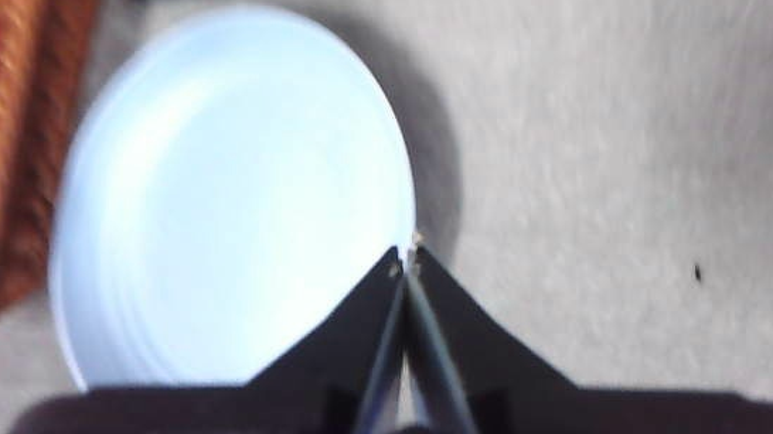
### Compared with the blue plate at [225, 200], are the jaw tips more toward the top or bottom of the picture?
The jaw tips are nearer the bottom of the picture than the blue plate at [225, 200].

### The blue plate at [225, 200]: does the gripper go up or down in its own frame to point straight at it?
In the end effector's frame, the vertical direction toward the blue plate at [225, 200] is down.

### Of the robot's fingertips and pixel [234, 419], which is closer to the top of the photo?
The robot's fingertips are nearer the top of the photo than pixel [234, 419].

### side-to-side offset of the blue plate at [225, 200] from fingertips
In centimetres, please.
8.6 cm left to line up with the blue plate at [225, 200].

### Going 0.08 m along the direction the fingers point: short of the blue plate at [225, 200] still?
yes

